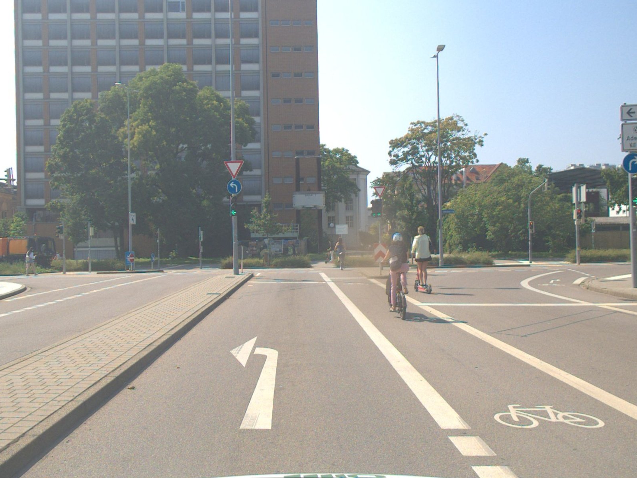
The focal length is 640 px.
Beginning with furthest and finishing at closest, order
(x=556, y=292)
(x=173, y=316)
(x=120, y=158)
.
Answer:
(x=120, y=158) > (x=556, y=292) > (x=173, y=316)

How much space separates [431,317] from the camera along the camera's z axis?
43.0 feet

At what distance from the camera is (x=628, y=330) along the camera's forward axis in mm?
11219

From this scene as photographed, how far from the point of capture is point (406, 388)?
678 centimetres

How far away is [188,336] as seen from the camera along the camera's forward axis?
1021 cm

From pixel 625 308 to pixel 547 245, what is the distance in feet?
188

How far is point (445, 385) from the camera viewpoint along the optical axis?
7.01 m

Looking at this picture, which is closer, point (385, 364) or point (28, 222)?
point (385, 364)

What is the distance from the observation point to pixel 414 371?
25.3ft

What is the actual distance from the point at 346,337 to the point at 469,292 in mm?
10088

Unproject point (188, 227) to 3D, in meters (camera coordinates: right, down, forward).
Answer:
(-13.07, -1.14, 64.10)

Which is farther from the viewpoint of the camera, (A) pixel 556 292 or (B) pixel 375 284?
(B) pixel 375 284

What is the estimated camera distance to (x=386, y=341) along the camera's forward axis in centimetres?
989

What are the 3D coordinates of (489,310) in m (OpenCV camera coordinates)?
(3.82, 1.52, 14.45)

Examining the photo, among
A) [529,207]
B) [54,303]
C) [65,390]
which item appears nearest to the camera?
[65,390]

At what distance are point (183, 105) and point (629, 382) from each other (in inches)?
2407

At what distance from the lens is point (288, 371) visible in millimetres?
7684

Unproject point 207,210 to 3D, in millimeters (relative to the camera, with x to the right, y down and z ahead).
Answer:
(-11362, -2813, 65403)

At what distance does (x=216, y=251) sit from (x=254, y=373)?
66.2 metres

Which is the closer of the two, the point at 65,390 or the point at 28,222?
the point at 65,390

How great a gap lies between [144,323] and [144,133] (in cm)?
5431

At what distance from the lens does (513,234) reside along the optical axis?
60.3 m

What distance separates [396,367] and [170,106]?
60.7 metres
